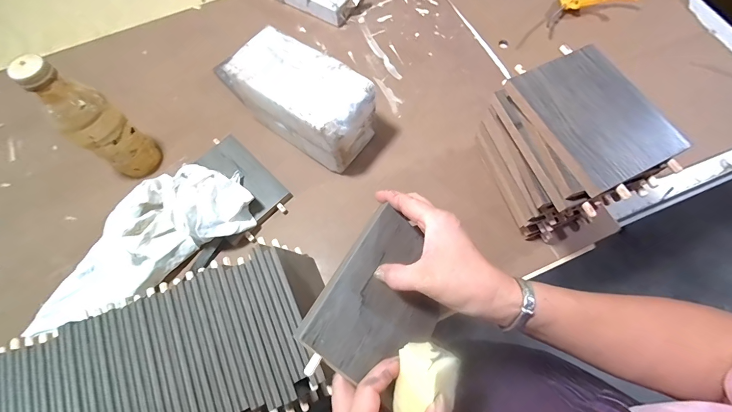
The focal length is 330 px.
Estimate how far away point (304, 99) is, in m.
0.457
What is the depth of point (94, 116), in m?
0.429
